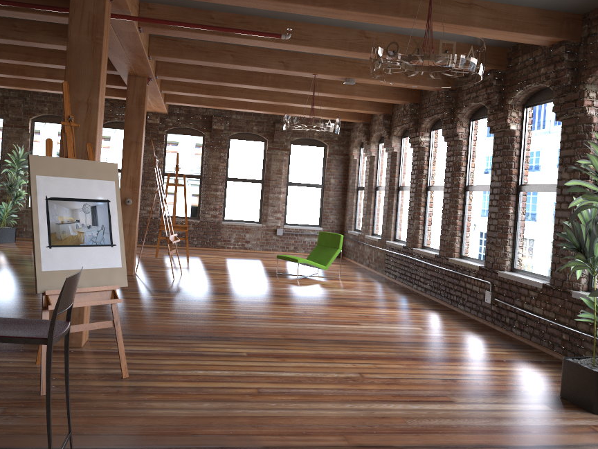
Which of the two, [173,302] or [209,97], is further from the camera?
[209,97]

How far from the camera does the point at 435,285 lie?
9254 millimetres

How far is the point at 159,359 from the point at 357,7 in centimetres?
353

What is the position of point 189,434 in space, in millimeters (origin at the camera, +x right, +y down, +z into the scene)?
(-627, 1204, 3594)

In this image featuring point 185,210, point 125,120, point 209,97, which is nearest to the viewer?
point 125,120

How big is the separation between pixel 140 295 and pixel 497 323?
4458 mm

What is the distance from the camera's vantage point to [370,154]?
43.1 feet

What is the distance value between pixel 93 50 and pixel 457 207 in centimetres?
554

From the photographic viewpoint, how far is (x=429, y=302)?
8.99 m

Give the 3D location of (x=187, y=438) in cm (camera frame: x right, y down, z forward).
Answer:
(-63, 121, 352)

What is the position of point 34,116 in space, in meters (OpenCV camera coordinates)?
(-5.91, -2.42, 13.75)

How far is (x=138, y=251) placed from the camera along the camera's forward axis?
13069mm

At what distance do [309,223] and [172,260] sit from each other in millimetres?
4254

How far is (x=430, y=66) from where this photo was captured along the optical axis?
4.44 m

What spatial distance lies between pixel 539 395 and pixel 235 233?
1052 cm

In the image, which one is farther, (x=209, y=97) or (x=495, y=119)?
(x=209, y=97)

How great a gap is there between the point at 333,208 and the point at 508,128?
7968 mm

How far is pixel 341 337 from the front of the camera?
631 centimetres

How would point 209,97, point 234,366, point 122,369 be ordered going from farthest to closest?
1. point 209,97
2. point 234,366
3. point 122,369

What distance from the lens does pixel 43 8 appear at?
230 inches

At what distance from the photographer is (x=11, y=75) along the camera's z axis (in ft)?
34.7

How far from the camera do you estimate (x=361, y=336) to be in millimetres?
6440

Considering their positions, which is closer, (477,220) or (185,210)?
(477,220)
